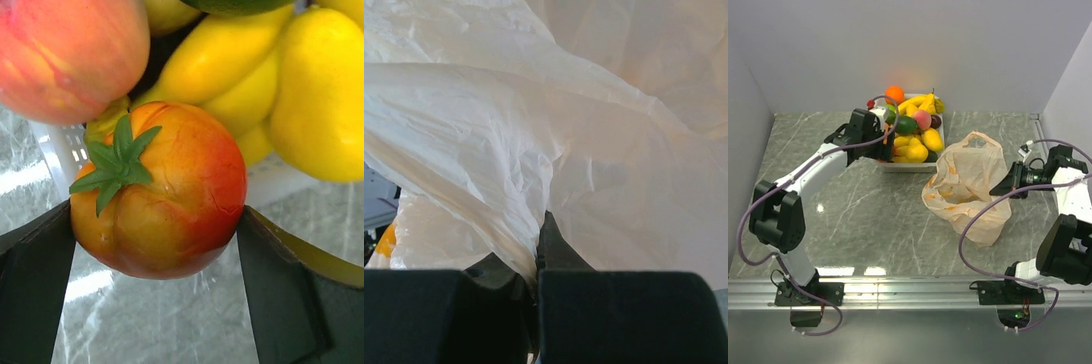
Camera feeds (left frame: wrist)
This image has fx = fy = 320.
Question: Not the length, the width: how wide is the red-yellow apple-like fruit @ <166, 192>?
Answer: Maybe 58mm.

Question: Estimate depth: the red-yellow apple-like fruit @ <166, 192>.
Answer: It's roughly 115mm from the lens.

